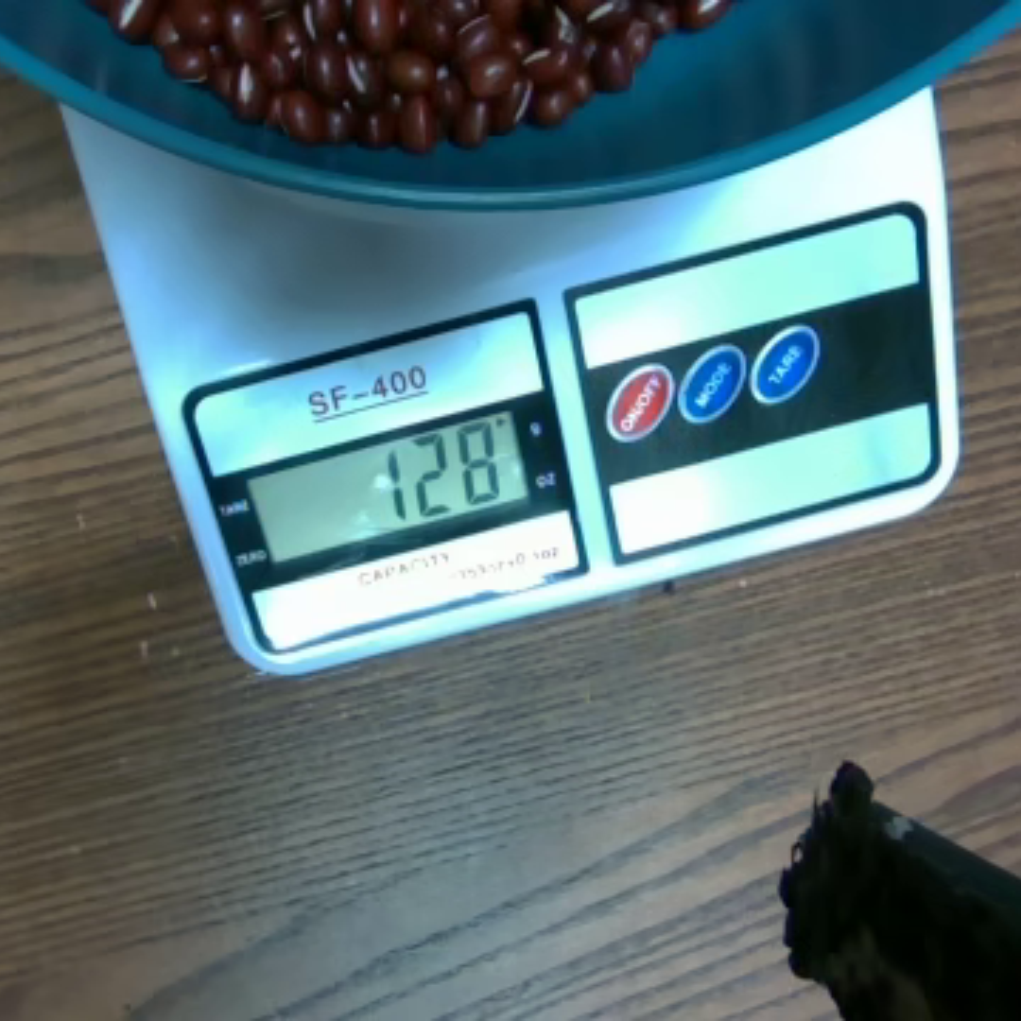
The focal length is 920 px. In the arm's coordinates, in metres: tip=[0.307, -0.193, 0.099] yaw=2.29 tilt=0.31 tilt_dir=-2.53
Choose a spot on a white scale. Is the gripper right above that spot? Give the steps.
White scale: pixel (509, 412)
Where the gripper would land: (363, 611)
Error right in the image ~ 0.028 m
Error up in the image ~ 0.041 m
Image right, in the arm's axes = (cos(yaw), sin(yaw)) = (cos(2.29), sin(2.29)) = (-0.659, 0.752)
Image up, in the arm's axes = (-sin(yaw), cos(yaw)) = (-0.752, -0.659)
Move = error right * image right + error up * image up = 0.028 * (-0.659, 0.752) + 0.041 * (-0.752, -0.659) = (-0.049, -0.006) m
Target = tip + move = (0.307, -0.193) + (-0.049, -0.006) = (0.258, -0.199) m
Distance to move = sqrt((-0.049)**2 + (-0.006)**2) = 0.049 m
Lined up (within 0.02 m)? 0.049 >= 0.02, so no
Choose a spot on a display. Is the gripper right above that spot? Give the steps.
Display: pixel (446, 472)
Where the gripper would land: (363, 611)
Error right in the image ~ 0.016 m
Error up in the image ~ 0.029 m
Image right, in the arm's axes = (cos(yaw), sin(yaw)) = (cos(2.29), sin(2.29)) = (-0.659, 0.752)
Image up, in the arm's axes = (-sin(yaw), cos(yaw)) = (-0.752, -0.659)
Move = error right * image right + error up * image up = 0.016 * (-0.659, 0.752) + 0.029 * (-0.752, -0.659) = (-0.032, -0.007) m
Target = tip + move = (0.307, -0.193) + (-0.032, -0.007) = (0.275, -0.200) m
Distance to move = sqrt((-0.032)**2 + (-0.007)**2) = 0.033 m
Lined up (within 0.02 m)? 0.033 >= 0.02, so no
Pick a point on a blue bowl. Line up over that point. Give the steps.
Blue bowl: pixel (798, 83)
Where the gripper would land: (363, 611)
Error right in the image ~ 0.047 m
Error up in the image ~ 0.081 m
Image right, in the arm's axes = (cos(yaw), sin(yaw)) = (cos(2.29), sin(2.29)) = (-0.659, 0.752)
Image up, in the arm's axes = (-sin(yaw), cos(yaw)) = (-0.752, -0.659)
Move = error right * image right + error up * image up = 0.047 * (-0.659, 0.752) + 0.081 * (-0.752, -0.659) = (-0.092, -0.018) m
Target = tip + move = (0.307, -0.193) + (-0.092, -0.018) = (0.215, -0.211) m
Distance to move = sqrt((-0.092)**2 + (-0.018)**2) = 0.094 m
Lined up to begin with (within 0.02 m)? 0.094 >= 0.02, so no
